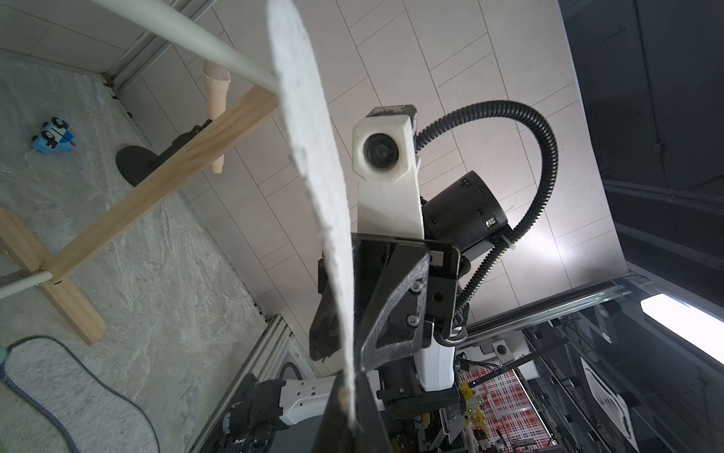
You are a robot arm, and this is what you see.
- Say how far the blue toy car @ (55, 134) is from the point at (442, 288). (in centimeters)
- Around 67.6 cm, point to point.
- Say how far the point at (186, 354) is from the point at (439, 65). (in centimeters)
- Around 78.1 cm, point to point.
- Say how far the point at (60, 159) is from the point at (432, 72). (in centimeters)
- Around 73.9 cm, point to point.
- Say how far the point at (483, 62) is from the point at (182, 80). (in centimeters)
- Around 71.0 cm, point to point.
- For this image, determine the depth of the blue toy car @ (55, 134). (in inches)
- Its depth is about 17.5 in.
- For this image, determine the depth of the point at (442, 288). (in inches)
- Close to 7.3 in.
